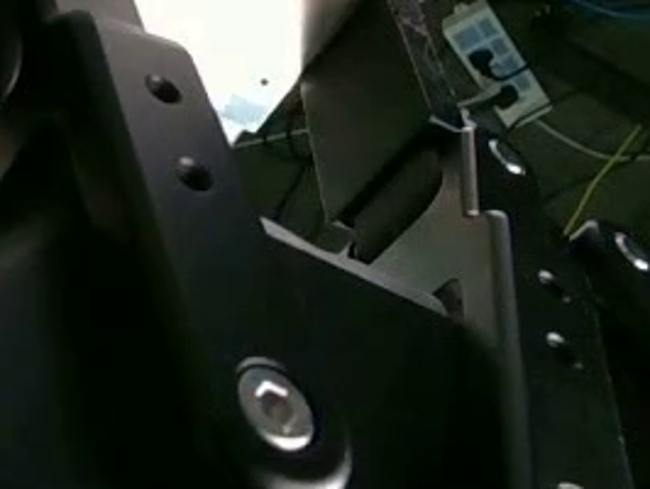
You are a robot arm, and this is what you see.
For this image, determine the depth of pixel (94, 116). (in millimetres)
roughly 82 mm
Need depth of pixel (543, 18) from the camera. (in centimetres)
roughly 143.6 cm
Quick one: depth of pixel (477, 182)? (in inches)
roughly 4.8 in
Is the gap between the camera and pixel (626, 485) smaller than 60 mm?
no
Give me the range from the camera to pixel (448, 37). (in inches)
roughly 57.3 in
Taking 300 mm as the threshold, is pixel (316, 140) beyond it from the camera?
no
